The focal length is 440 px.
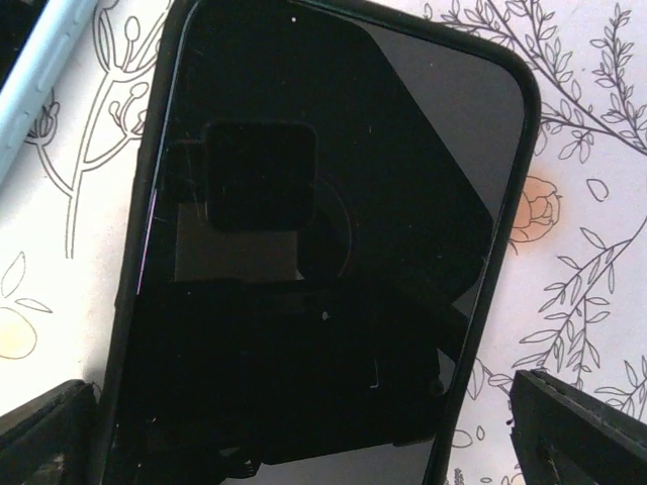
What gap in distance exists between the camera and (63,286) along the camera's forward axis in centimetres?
8.9

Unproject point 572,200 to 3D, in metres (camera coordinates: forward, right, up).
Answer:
(0.107, 0.060, 0.010)

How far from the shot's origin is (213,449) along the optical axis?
98 mm

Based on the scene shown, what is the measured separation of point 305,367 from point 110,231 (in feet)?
0.17

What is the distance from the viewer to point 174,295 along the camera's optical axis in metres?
0.09

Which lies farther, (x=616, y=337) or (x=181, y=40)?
(x=616, y=337)

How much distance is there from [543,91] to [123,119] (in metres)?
0.09

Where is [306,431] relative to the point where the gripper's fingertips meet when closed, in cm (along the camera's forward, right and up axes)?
(0.7, -0.1, -1.0)

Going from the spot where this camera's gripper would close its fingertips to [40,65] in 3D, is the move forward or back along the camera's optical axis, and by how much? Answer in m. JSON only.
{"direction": "back", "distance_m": 0.020}

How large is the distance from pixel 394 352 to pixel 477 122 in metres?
0.06

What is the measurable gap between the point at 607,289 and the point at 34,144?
13.7cm

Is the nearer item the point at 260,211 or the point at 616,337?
the point at 260,211

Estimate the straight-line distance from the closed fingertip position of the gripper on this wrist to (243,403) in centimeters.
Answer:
1.5

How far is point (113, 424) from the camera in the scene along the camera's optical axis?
0.307ft

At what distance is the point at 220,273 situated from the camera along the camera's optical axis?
0.09 m

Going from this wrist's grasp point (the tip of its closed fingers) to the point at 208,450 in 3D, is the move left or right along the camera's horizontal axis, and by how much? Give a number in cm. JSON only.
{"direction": "left", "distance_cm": 2.3}

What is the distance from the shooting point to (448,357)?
10.7 cm

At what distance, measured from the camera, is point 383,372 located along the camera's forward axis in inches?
4.10

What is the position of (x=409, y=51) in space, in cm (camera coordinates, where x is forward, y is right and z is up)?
(9.5, 1.8, 4.1)

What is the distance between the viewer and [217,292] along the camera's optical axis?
9.4 cm

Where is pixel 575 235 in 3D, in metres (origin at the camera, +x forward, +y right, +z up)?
(0.109, 0.061, 0.002)

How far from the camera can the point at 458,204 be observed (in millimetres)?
102

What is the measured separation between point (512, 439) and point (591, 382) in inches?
1.02

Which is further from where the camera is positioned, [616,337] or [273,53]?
[616,337]

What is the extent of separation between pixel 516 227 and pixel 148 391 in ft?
0.30
